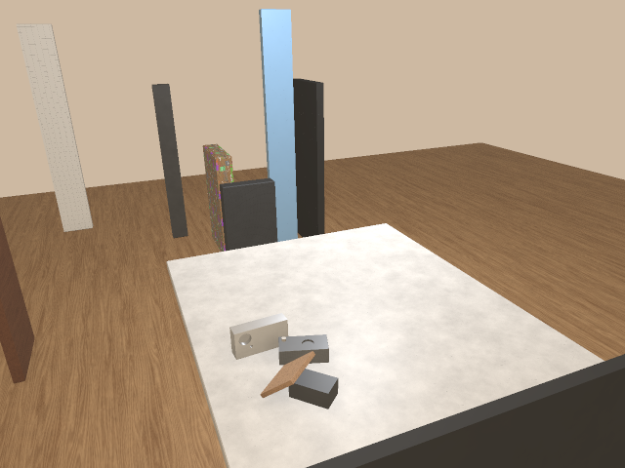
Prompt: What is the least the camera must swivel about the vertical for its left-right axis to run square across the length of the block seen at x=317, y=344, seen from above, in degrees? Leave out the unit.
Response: 86

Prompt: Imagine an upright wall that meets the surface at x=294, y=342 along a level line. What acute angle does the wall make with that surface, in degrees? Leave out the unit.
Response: 90

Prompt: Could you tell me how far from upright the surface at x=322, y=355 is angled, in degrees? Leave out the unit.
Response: 0

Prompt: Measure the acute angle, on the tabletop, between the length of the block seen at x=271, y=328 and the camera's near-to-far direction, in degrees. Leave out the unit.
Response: 64

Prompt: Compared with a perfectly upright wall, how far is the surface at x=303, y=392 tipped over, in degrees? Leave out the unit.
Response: 0

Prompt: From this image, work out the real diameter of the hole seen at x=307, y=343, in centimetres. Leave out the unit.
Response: 2.8

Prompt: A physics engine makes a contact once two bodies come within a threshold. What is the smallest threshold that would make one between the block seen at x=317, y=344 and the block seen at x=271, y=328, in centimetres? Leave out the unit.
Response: 1.1

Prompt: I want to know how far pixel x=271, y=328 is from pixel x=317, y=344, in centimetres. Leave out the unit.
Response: 11.3

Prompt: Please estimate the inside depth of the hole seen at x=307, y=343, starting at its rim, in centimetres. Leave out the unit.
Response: 0.5

